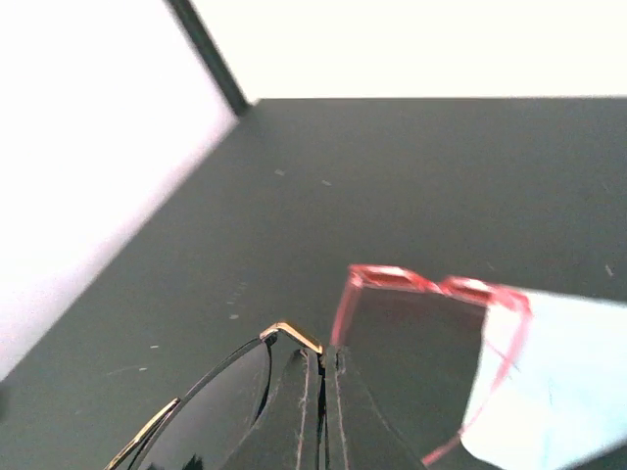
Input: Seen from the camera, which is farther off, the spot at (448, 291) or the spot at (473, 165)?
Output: The spot at (473, 165)
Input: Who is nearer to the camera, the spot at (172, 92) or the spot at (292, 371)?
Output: The spot at (292, 371)
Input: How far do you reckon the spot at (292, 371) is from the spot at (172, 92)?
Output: 26.0 inches
